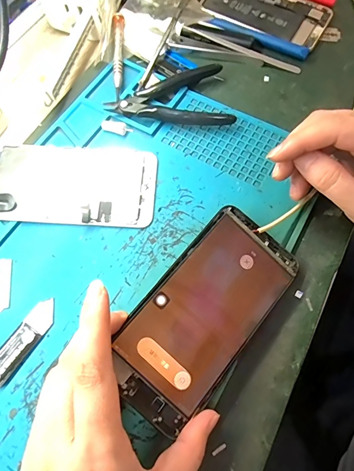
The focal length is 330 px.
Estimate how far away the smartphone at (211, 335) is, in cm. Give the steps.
Opposite edges: (272, 237), (128, 403)
Physical span across the line of sight ≈ 15.6 cm
Apparent span = sqrt((272 - 128)^2 + (403 - 237)^2) = 220 px
Distance = focal length * physical span / apparent span = 330 * 15.6 / 220 = 23.4 cm
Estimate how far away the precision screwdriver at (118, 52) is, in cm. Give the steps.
Opposite edges: (118, 13), (118, 101)
Physical span across the line of sight ≈ 9.1 cm
Apparent span = 101 - 13 = 88 px
Distance = focal length * physical span / apparent span = 330 * 9.1 / 88 = 34.1 cm
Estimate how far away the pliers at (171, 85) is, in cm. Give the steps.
Opposite edges: (105, 103), (214, 74)
Physical span across the line of sight ≈ 11.1 cm
Apparent span = sqrt((214 - 105)^2 + (103 - 74)^2) = 113 px
Distance = focal length * physical span / apparent span = 330 * 11.1 / 113 = 32.4 cm
